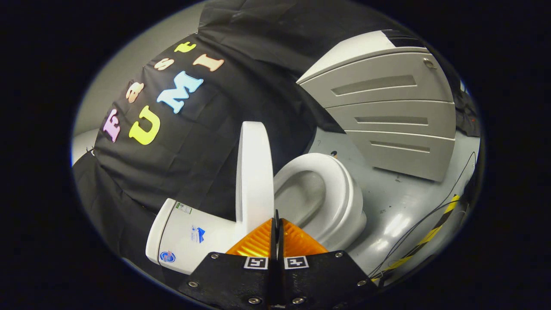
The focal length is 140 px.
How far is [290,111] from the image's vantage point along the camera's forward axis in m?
1.16

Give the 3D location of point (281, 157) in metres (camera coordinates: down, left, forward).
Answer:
(-0.032, -0.007, 1.164)

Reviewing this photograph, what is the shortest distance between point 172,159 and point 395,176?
137.4 centimetres

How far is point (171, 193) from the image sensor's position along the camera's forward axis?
0.83 m

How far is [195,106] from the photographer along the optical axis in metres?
0.86

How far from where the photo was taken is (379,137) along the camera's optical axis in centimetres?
34.5

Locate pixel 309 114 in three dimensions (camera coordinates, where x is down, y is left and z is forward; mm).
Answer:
(-482, -261, 1198)

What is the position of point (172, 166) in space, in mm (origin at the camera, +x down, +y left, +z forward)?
(53, 806, 832)

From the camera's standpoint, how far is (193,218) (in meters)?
0.41

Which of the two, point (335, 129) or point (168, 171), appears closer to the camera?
point (168, 171)

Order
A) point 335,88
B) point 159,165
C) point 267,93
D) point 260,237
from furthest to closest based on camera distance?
point 267,93
point 159,165
point 335,88
point 260,237

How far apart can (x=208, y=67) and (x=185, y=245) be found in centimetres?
137.8

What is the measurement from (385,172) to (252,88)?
114.9cm

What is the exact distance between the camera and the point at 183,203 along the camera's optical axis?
87.0 cm

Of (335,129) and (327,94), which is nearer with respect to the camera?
(327,94)

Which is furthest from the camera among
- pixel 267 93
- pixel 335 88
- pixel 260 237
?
pixel 267 93

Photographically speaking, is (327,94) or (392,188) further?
(392,188)

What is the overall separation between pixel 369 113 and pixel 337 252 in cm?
35.2

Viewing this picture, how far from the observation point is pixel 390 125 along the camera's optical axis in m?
0.27

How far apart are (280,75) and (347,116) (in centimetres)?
88.5

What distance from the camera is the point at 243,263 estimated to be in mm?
60

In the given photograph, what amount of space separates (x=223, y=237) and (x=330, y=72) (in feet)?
2.15

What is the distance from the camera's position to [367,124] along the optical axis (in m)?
0.33
